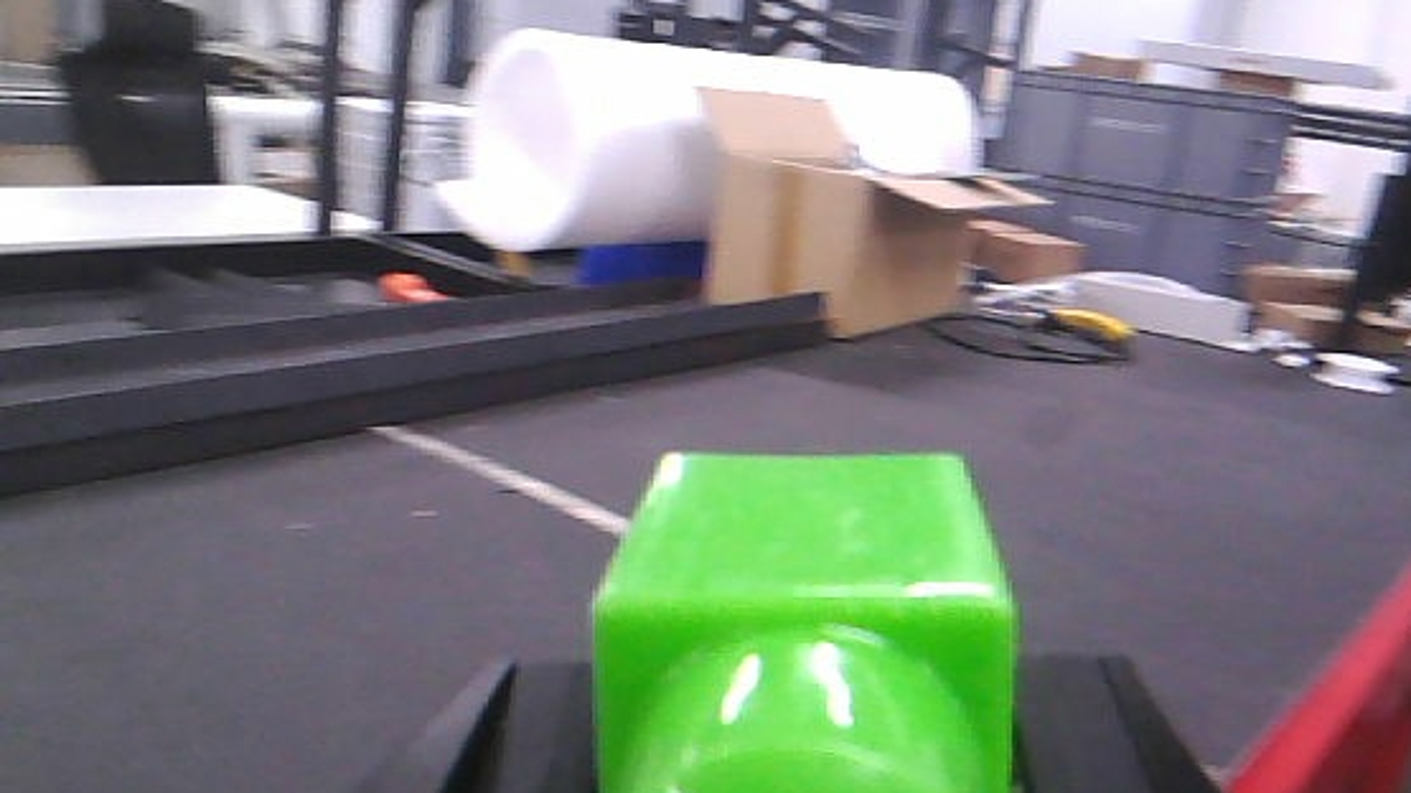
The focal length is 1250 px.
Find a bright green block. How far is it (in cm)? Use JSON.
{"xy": [802, 644], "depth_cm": 9.7}
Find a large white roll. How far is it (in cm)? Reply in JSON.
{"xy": [639, 135], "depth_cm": 193.5}
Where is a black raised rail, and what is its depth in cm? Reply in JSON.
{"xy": [385, 364], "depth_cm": 123.6}
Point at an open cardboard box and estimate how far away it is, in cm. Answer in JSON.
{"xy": [840, 240], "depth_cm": 180.7}
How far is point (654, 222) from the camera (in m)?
2.051
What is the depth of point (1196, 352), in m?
2.074
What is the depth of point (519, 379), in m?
1.394
